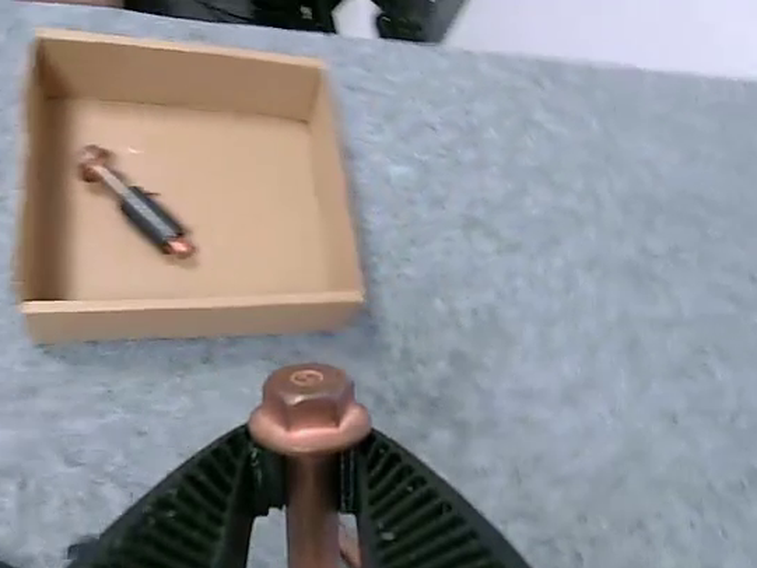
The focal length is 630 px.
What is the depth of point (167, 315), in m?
0.295
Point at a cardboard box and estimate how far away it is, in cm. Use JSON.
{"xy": [225, 132], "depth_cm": 38.6}
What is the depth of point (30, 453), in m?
0.291
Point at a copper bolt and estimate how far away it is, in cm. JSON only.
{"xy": [309, 419], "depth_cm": 11.6}
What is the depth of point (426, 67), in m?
0.466
